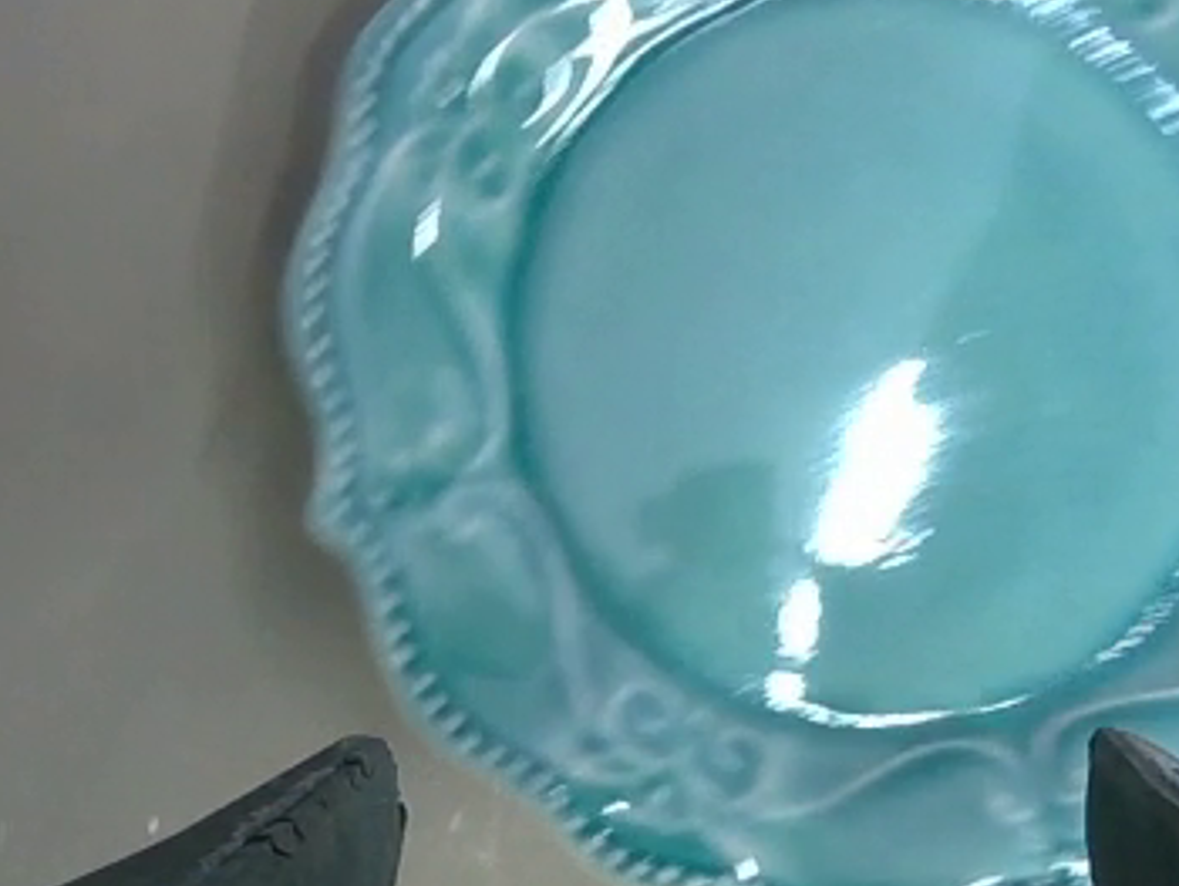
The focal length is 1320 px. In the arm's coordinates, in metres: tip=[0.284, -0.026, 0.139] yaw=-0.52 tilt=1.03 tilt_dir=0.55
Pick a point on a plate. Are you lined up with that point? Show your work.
Plate: pixel (870, 338)
Spot straight below the gripper: (428, 706)
Gap right in the image ~ 0.071 m
Gap up in the image ~ 0.063 m
Image right, in the arm's axes = (cos(yaw), sin(yaw)) = (cos(-0.52), sin(-0.52)) = (0.868, -0.497)
Image up, in the arm's axes = (-sin(yaw), cos(yaw)) = (0.497, 0.868)
Move = gap right * image right + gap up * image up = 0.071 * (0.868, -0.497) + 0.063 * (0.497, 0.868) = (0.093, 0.019) m
Goal = tip + move = (0.284, -0.026) + (0.093, 0.019) = (0.377, -0.007) m
Length of the move = sqrt(0.093**2 + 0.019**2) = 0.095 m
Lined up (within 0.02 m)? 0.095 >= 0.02, so no
